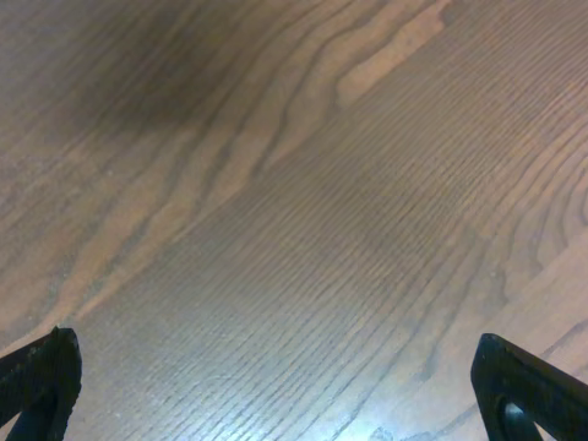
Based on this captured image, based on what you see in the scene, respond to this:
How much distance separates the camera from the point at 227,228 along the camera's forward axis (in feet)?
0.853

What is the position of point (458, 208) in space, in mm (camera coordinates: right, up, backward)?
(116, 8, -285)

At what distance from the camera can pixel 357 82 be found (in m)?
0.281

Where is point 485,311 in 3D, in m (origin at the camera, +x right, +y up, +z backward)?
(0.133, -0.064, -0.283)

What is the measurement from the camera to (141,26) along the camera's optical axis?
261mm

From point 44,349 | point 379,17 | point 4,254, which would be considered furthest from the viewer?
point 379,17

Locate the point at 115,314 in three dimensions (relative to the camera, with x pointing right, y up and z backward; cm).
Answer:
(-11.3, -5.9, -24.6)

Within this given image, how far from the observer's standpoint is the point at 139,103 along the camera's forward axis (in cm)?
25.7

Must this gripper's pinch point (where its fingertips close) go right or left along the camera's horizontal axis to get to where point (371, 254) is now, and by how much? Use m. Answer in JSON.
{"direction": "right", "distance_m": 0.057}

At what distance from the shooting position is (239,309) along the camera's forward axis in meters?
0.257

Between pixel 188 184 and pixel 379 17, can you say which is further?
pixel 379 17

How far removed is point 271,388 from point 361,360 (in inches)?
2.47

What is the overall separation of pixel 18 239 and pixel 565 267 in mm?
374

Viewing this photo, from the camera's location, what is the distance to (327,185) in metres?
0.272

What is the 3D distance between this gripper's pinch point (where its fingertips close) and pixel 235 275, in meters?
0.167

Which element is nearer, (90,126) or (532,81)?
(90,126)

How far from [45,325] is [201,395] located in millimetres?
107

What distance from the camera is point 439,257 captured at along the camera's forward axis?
0.280 m

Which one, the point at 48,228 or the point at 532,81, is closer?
the point at 48,228

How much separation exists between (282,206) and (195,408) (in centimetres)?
14.1

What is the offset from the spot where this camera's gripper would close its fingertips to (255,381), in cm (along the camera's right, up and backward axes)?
(-2.0, -6.9, -16.1)

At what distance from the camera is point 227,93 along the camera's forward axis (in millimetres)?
267

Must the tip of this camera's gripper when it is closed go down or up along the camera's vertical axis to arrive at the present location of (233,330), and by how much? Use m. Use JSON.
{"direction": "down", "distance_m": 0.036}

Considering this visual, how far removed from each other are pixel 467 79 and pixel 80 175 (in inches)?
10.93

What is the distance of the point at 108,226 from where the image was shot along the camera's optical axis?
0.249 m

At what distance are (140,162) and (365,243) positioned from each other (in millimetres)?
159

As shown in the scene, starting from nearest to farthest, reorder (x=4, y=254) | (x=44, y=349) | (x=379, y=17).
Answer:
(x=44, y=349)
(x=4, y=254)
(x=379, y=17)
